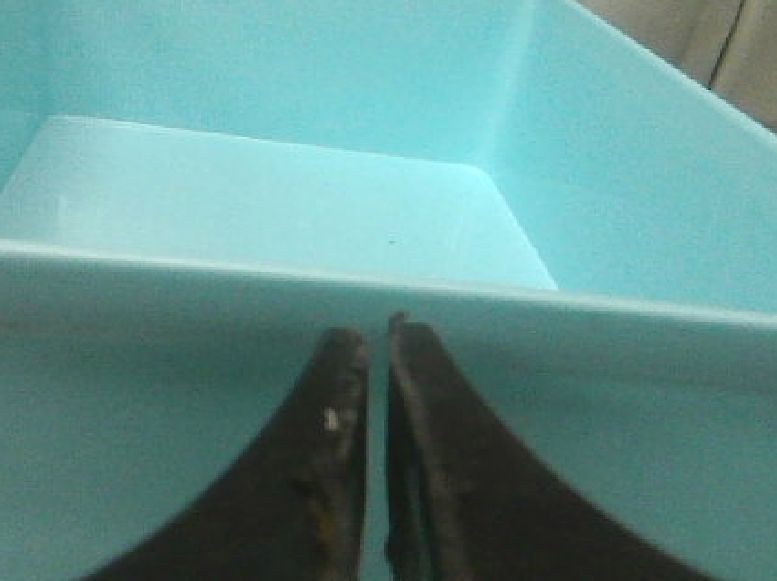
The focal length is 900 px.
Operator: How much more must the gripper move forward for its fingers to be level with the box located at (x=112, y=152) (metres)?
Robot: Approx. 0.278 metres
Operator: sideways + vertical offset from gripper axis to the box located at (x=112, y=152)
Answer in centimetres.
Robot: 11.1 centimetres left; 5.5 centimetres down
